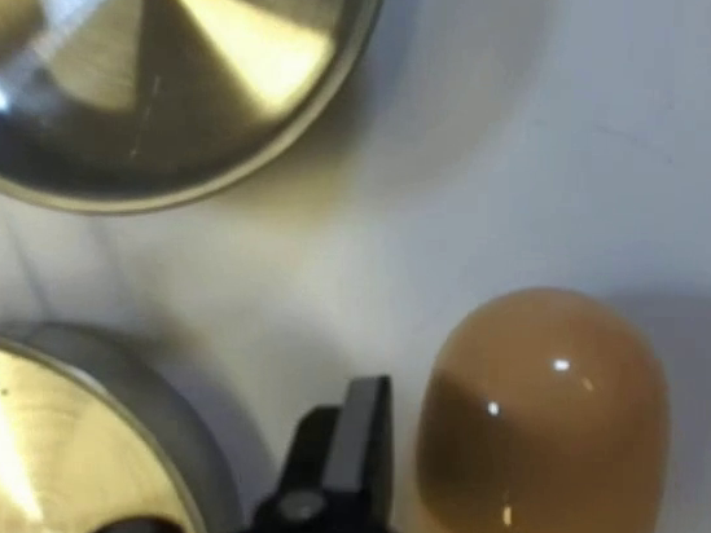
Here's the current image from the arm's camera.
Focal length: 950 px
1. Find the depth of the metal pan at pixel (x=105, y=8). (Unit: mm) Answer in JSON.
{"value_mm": 198}
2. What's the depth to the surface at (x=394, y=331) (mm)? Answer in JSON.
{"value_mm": 200}
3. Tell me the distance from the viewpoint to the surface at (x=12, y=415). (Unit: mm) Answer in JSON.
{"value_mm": 213}
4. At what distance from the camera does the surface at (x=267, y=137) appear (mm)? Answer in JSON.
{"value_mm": 185}
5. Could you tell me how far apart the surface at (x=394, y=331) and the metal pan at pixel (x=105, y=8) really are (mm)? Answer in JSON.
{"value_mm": 86}
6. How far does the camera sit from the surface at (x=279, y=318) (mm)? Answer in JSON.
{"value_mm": 204}
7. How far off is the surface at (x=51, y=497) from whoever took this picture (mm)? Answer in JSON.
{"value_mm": 215}
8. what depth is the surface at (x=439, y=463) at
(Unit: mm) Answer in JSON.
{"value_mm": 166}
